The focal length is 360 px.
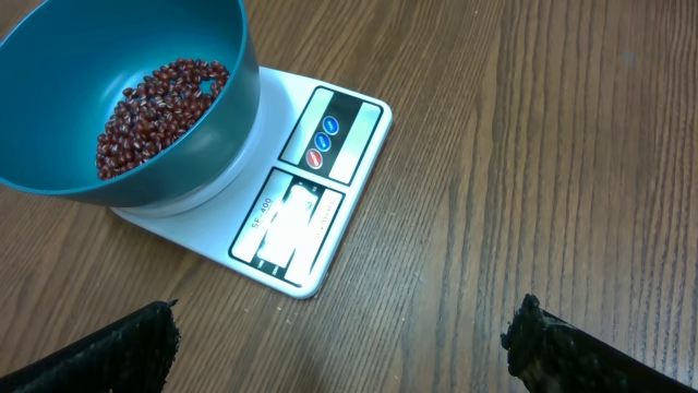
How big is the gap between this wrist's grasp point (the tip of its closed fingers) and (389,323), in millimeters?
133

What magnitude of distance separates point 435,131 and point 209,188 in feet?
0.540

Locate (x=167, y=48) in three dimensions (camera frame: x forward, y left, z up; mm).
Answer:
(273, 142, 116)

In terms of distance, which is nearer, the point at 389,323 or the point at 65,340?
the point at 389,323

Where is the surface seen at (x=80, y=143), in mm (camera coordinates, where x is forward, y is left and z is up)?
(250, 193, 39)

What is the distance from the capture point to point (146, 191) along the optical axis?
183mm

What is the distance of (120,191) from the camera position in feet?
0.569

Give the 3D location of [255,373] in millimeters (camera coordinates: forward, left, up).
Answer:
(219, 59, -109)

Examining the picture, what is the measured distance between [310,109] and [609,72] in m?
0.225

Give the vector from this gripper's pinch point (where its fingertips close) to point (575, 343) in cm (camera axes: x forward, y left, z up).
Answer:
(-2.2, -4.8, 0.3)

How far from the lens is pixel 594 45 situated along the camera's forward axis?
0.894ft

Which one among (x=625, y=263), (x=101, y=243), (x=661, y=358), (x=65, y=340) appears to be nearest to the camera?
(x=661, y=358)

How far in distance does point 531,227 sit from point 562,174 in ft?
0.148

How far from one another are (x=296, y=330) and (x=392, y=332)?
6.1 centimetres

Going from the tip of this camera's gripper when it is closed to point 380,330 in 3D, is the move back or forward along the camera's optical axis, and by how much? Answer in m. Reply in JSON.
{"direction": "forward", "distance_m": 0.123}

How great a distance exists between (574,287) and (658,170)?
0.328 ft

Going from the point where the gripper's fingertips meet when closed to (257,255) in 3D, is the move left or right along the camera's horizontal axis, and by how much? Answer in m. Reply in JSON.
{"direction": "left", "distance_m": 0.058}

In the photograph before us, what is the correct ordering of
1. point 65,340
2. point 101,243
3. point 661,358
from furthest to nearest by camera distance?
point 101,243, point 65,340, point 661,358

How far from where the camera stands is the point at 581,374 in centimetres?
7.1

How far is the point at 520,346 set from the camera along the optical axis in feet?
0.316

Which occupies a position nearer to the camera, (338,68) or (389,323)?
(389,323)

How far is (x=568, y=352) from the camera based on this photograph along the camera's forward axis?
7.5cm

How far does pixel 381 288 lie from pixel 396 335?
0.097 feet

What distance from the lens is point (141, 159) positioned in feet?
0.774

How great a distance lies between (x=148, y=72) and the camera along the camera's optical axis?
276mm

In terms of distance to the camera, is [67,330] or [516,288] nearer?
[516,288]

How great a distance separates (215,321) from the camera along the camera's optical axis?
0.235m
